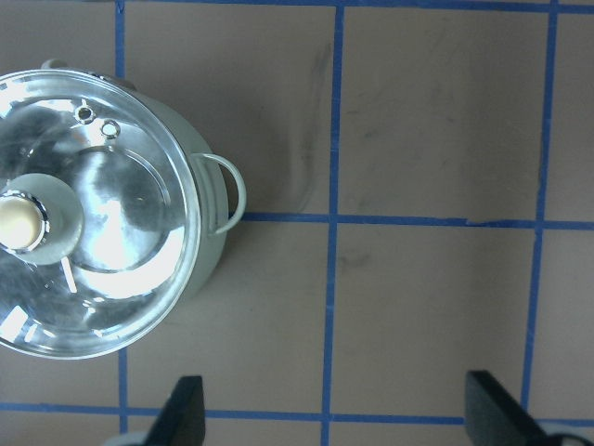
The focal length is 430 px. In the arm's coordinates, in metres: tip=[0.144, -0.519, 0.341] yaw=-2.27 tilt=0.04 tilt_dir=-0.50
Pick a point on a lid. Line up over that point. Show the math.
Lid: pixel (102, 213)
Where the gripper would land: (312, 257)
Error right in the image ≈ -0.205 m
Error up in the image ≈ 0.057 m
Image right, in the arm's axes = (cos(yaw), sin(yaw)) = (cos(-2.27), sin(-2.27)) = (-0.644, -0.765)
Image up, in the arm's axes = (-sin(yaw), cos(yaw)) = (0.765, -0.644)
Move = error right × image right + error up × image up = -0.205 × (-0.644, -0.765) + 0.057 × (0.765, -0.644) = (0.176, 0.120) m
Target = tip + move = (0.144, -0.519) + (0.176, 0.120) = (0.320, -0.399) m
Length of the move = √(0.176² + 0.120²) = 0.213 m
Lined up to begin with (within 0.02 m)? 0.213 ≥ 0.02, so no
